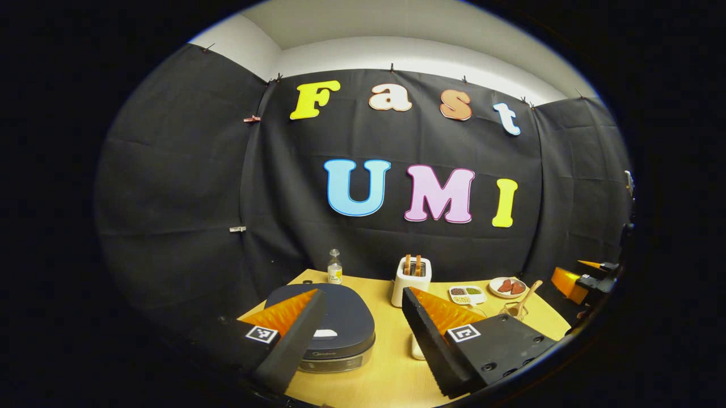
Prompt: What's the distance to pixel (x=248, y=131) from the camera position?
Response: The depth is 86.1 cm.

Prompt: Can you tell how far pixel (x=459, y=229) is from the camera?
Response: It's 80.6 cm away.

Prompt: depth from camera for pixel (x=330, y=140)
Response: Roughly 88.3 cm.

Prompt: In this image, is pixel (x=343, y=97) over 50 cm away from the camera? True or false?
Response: true

